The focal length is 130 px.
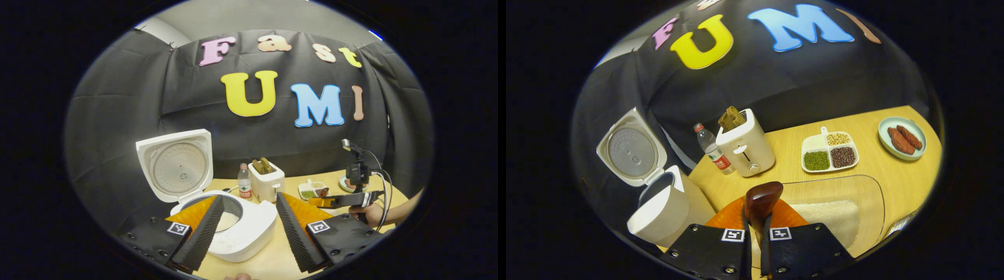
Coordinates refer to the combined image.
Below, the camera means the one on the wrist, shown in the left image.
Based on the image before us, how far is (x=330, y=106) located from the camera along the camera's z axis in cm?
67.2

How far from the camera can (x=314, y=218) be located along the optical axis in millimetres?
73

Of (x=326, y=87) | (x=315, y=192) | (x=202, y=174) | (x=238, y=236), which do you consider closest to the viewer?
(x=238, y=236)

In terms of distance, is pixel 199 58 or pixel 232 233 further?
pixel 199 58

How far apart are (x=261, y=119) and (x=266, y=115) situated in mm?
47

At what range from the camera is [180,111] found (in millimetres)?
756

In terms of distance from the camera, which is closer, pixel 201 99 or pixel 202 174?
pixel 202 174

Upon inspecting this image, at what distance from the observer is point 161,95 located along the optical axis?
71.7 cm

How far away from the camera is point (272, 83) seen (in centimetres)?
68.2

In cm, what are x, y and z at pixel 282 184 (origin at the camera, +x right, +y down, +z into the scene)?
(16.6, 23.8, 55.6)

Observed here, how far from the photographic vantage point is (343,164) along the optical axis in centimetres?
75.5

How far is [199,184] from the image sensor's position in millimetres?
434

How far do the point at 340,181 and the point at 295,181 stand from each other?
31.0 cm

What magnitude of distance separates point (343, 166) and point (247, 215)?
88.4 centimetres

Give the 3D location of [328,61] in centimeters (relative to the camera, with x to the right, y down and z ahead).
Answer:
(59.7, -68.3, 59.4)

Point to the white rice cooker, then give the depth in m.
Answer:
(233,229), 0.229 m

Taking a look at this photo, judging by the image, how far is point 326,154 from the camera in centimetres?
75.1

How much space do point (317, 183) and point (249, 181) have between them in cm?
43.4
